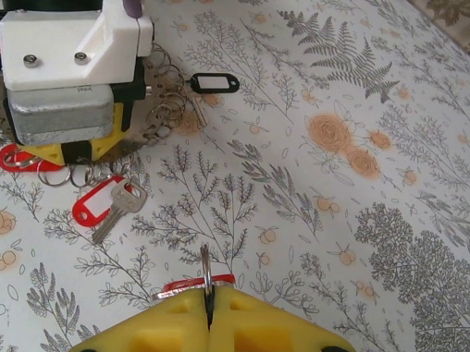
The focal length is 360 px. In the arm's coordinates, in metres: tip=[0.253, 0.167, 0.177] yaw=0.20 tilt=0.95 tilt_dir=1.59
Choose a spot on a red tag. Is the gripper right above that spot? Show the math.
Red tag: at (91, 209)
Where the gripper would land: (146, 340)
Error right in the picture ≈ -0.045 m
Error up in the picture ≈ 0.088 m
Picture right, in the arm's axes = (cos(yaw), sin(yaw)) = (cos(0.20), sin(0.20)) = (0.980, 0.199)
Picture up, in the arm's axes = (-sin(yaw), cos(yaw)) = (-0.199, 0.980)
Move = error right × picture right + error up × picture up = -0.045 × (0.980, 0.199) + 0.088 × (-0.199, 0.980) = (-0.062, 0.077) m
Goal = tip + move = (0.253, 0.167) + (-0.062, 0.077) = (0.191, 0.244) m
Length of the move = √((-0.062)² + 0.077²) = 0.099 m
Lined up (within 0.02 m)? 0.099 ≥ 0.02, so no
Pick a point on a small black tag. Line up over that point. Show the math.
Small black tag: at (204, 82)
Where the gripper would land: (146, 340)
Error right in the picture ≈ 0.041 m
Error up in the picture ≈ 0.219 m
Picture right, in the arm's axes = (cos(yaw), sin(yaw)) = (cos(0.20), sin(0.20)) = (0.980, 0.199)
Picture up, in the arm's axes = (-sin(yaw), cos(yaw)) = (-0.199, 0.980)
Move = error right × picture right + error up × picture up = 0.041 × (0.980, 0.199) + 0.219 × (-0.199, 0.980) = (-0.003, 0.223) m
Goal = tip + move = (0.253, 0.167) + (-0.003, 0.223) = (0.250, 0.390) m
Length of the move = √((-0.003)² + 0.223²) = 0.223 m
Lined up already (within 0.02 m)? 0.223 ≥ 0.02, so no
